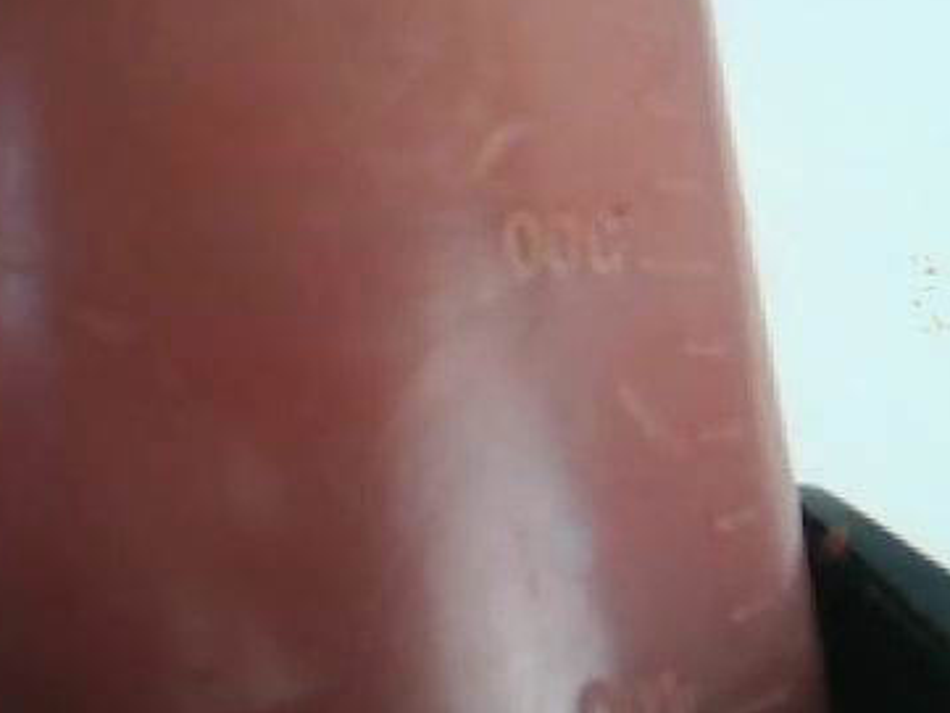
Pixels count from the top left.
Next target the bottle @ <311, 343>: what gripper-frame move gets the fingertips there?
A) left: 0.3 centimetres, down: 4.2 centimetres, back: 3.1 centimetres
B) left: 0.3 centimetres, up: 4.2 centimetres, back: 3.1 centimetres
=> B
